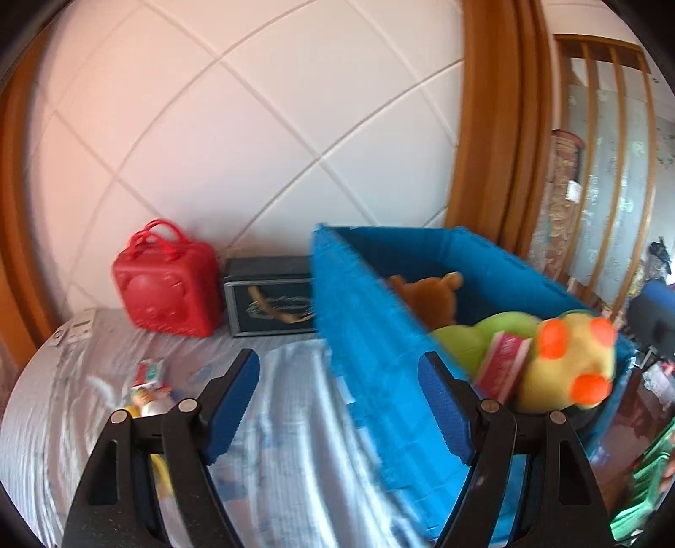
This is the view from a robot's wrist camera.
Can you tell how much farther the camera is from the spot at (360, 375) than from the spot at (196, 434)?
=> 283 mm
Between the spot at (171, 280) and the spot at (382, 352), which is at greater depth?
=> the spot at (171, 280)
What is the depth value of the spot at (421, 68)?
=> 576 mm
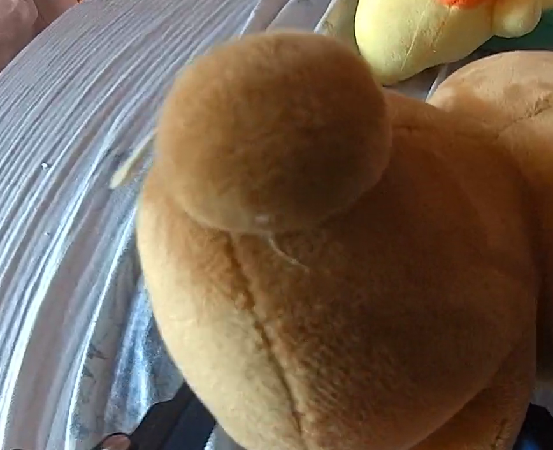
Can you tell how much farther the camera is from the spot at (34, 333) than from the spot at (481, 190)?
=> 81 mm
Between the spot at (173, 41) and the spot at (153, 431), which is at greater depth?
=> the spot at (173, 41)
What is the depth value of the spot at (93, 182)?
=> 183 mm
